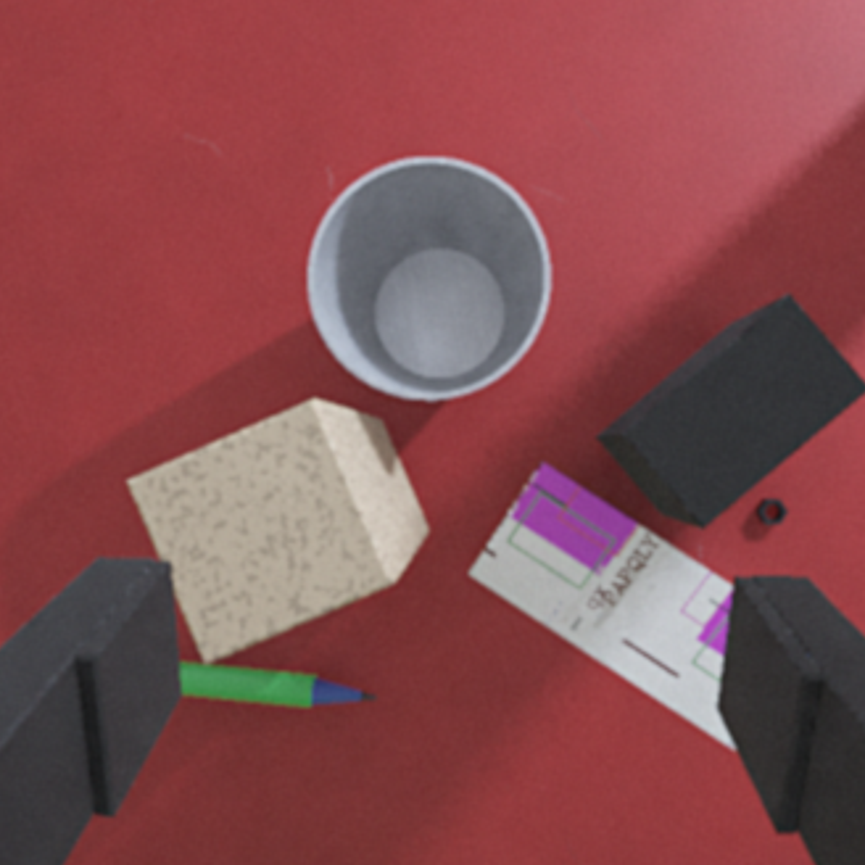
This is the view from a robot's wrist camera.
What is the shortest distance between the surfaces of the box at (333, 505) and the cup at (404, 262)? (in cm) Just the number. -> 1.0
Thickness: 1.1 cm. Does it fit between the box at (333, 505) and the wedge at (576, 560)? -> yes
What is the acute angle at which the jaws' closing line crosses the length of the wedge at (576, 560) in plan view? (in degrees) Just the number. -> 32
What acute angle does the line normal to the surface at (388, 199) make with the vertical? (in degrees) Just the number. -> 82
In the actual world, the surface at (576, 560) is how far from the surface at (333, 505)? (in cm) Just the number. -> 14.4
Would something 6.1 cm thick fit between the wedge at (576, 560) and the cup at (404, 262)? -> no
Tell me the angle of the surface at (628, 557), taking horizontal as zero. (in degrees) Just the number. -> 13
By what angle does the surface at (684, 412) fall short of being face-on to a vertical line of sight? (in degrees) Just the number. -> 0
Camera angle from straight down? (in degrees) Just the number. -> 4
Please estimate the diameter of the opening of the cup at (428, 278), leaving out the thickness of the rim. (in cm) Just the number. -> 7.0
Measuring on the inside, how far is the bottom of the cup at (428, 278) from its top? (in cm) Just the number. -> 6.4
